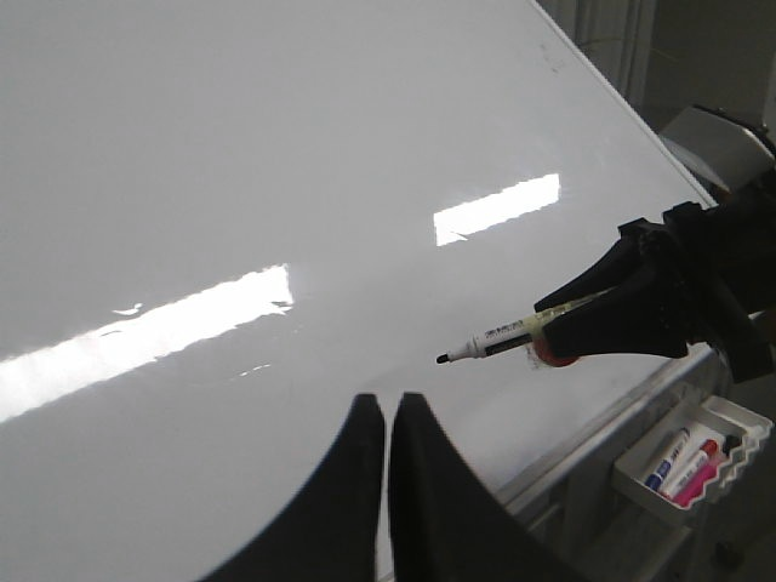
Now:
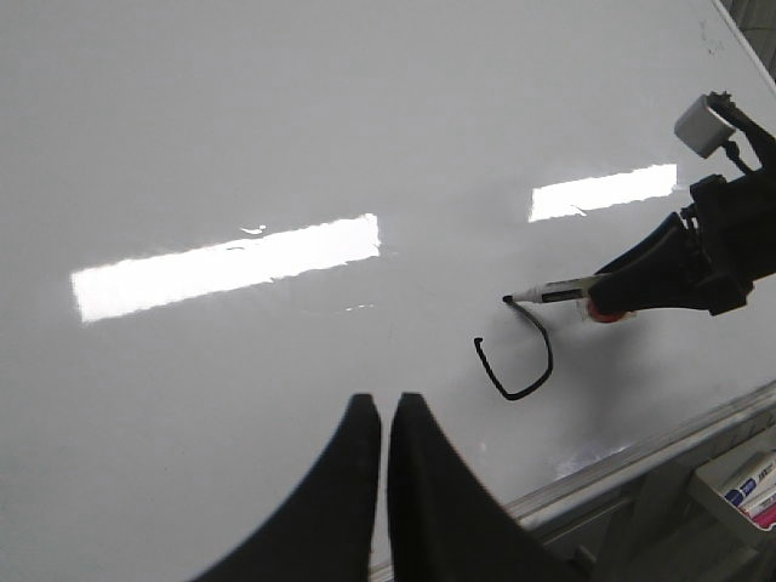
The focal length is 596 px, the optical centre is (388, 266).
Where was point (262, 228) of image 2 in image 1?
[138, 307]
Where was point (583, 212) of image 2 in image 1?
[464, 237]
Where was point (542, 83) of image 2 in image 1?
[408, 121]
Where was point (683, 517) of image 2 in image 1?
[613, 510]
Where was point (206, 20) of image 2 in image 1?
[52, 102]
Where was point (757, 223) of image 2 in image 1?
moved
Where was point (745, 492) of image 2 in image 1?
[662, 475]
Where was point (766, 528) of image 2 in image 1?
[686, 506]
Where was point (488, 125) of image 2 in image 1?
[362, 168]
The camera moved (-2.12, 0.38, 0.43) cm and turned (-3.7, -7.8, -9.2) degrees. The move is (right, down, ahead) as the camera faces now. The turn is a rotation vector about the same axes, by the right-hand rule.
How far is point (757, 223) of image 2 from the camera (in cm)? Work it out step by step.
In image 1: it moved, so can't triangulate
Depth by eye ≈ 34.6 cm
